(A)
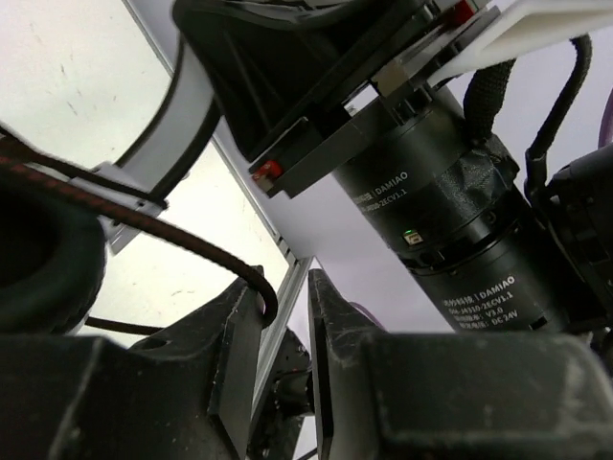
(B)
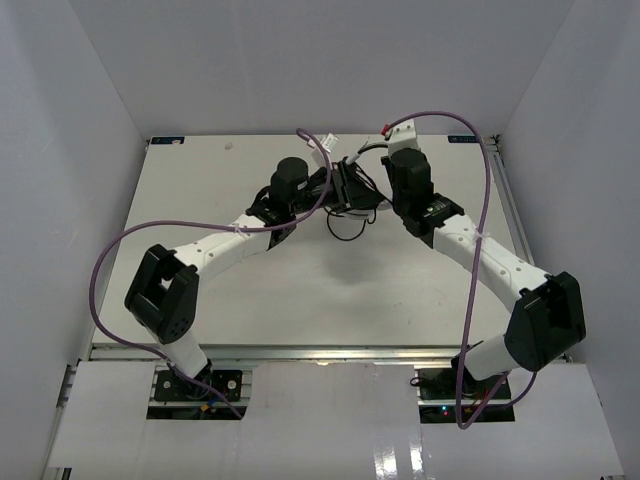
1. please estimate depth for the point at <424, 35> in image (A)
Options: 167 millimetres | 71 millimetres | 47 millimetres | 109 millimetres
109 millimetres
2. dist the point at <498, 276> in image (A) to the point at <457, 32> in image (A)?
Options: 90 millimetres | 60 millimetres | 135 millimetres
90 millimetres
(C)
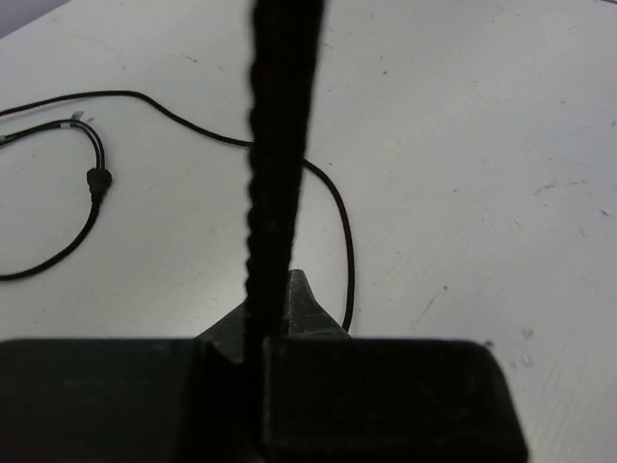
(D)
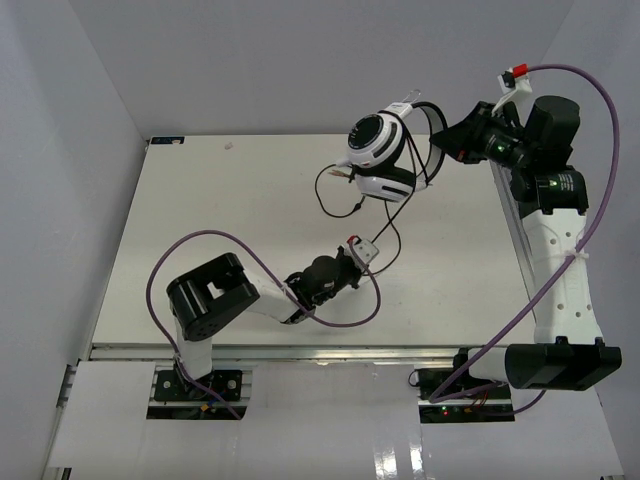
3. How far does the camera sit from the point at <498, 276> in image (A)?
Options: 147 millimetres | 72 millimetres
147 millimetres
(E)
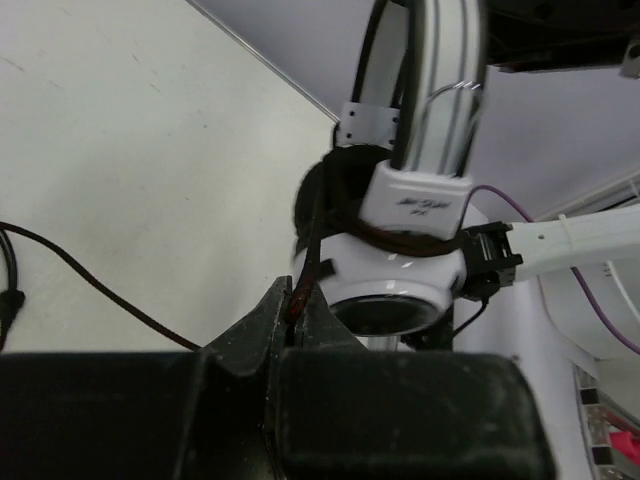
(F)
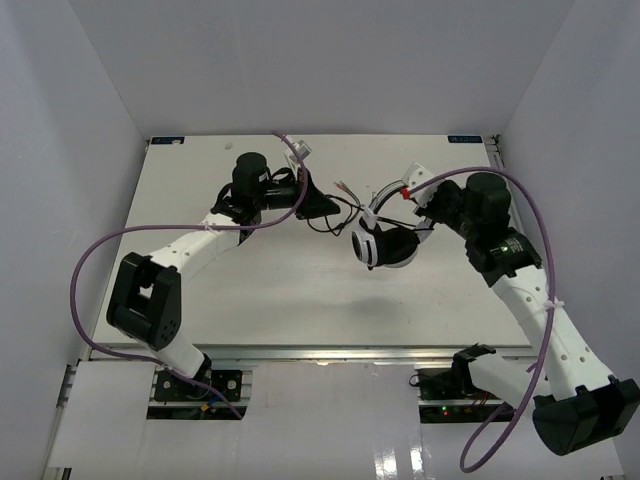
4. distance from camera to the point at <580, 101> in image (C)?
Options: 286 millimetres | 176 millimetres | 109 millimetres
286 millimetres
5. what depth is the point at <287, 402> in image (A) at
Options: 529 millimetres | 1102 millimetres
529 millimetres
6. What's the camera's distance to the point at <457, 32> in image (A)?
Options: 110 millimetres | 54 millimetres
110 millimetres
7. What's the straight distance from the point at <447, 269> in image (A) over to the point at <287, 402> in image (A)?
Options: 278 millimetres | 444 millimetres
444 millimetres
